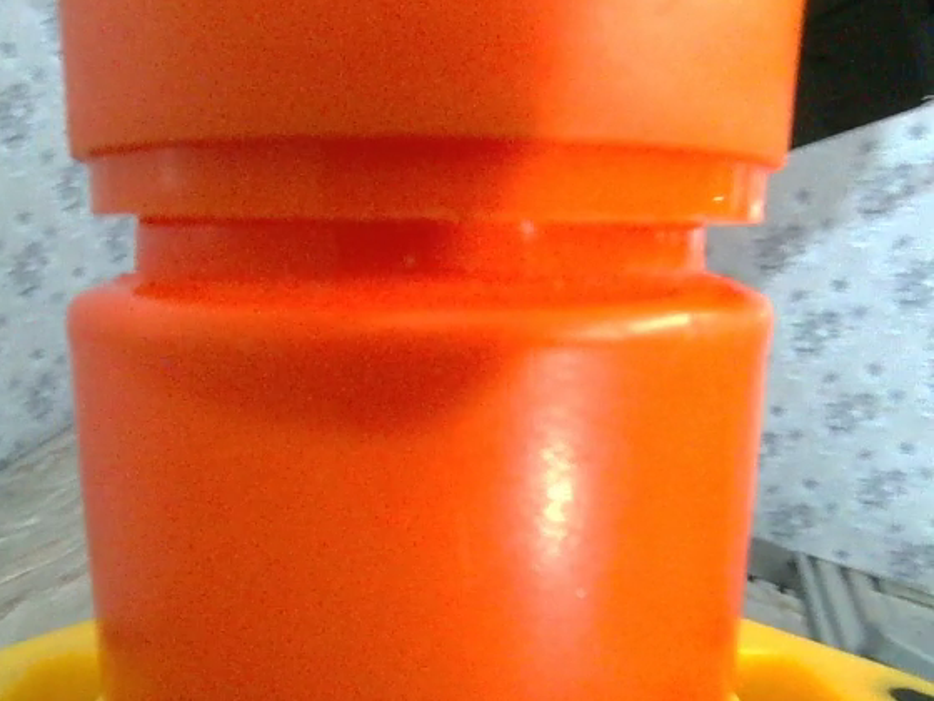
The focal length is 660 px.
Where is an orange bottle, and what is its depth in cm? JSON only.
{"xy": [421, 373], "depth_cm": 4.2}
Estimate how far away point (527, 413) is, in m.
0.04
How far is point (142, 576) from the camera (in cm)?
5.0
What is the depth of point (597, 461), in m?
0.04
